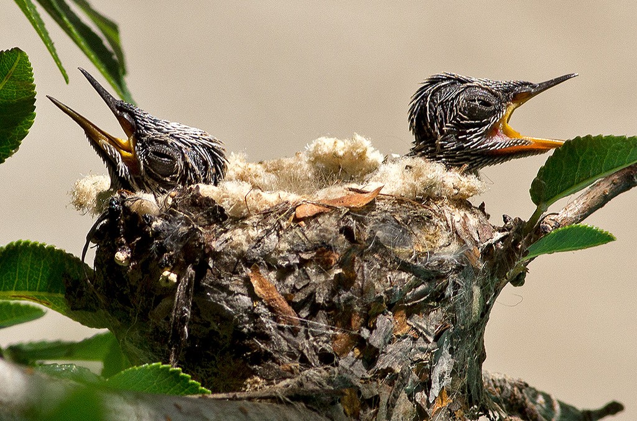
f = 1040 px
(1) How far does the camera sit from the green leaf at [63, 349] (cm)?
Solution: 10.2cm
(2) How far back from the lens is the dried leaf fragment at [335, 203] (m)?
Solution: 0.102m
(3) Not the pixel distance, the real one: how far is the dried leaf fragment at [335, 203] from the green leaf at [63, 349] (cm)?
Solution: 3.0cm
